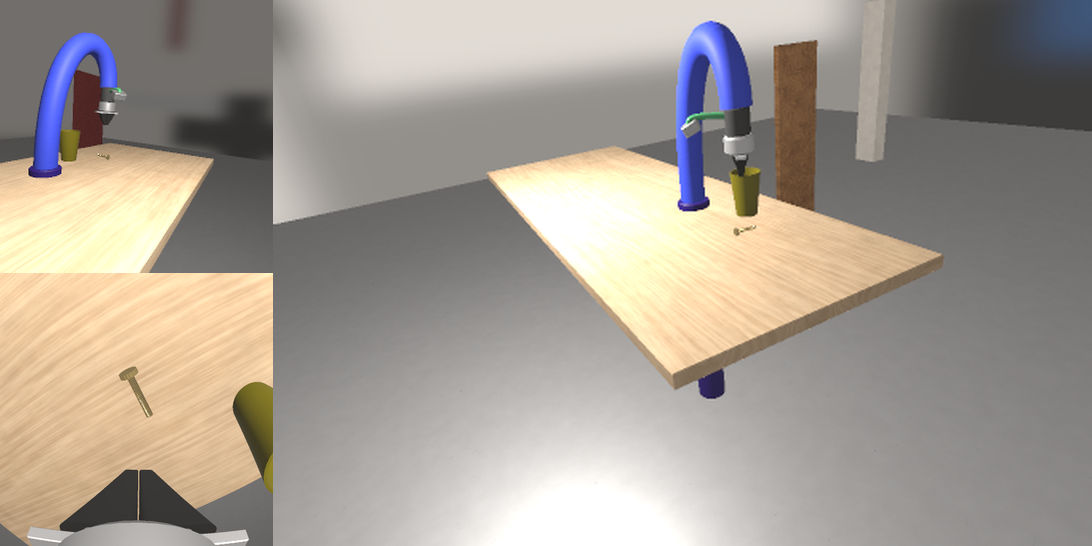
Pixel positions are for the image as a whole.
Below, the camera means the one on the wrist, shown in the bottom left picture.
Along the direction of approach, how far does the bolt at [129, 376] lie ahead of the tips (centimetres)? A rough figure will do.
12
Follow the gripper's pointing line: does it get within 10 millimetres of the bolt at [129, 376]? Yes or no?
no
